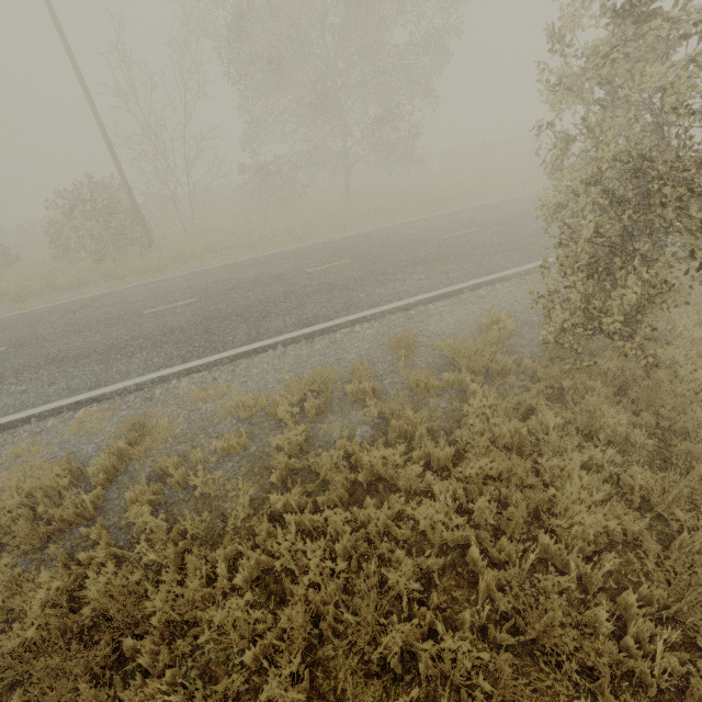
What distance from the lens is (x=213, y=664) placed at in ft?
11.4

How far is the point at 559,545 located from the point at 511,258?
8.44 m

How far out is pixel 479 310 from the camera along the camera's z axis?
8.28m

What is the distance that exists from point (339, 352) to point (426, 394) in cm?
236

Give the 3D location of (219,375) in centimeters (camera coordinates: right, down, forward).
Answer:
(-277, 52, 742)

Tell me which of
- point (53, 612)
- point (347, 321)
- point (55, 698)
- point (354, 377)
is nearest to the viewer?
point (55, 698)

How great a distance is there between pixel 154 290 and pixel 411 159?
16.1m

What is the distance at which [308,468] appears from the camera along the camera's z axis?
5191 mm

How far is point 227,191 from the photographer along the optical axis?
26.5 metres

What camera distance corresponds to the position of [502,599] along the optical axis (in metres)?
3.54

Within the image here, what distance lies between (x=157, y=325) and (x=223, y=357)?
2.96m

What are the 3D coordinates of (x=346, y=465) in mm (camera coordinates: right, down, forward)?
(-68, 1569, 4805)

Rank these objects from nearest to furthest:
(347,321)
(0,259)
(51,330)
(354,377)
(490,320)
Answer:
(354,377)
(490,320)
(347,321)
(51,330)
(0,259)

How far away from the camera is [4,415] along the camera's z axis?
6980 mm

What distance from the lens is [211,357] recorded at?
308 inches

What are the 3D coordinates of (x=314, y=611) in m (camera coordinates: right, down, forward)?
(-0.38, 2.66, 3.59)

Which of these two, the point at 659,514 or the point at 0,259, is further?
the point at 0,259

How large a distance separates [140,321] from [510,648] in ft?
34.0

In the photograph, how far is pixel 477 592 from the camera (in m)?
3.69

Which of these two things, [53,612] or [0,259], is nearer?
[53,612]

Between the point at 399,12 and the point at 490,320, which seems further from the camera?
the point at 399,12

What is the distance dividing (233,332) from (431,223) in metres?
9.76
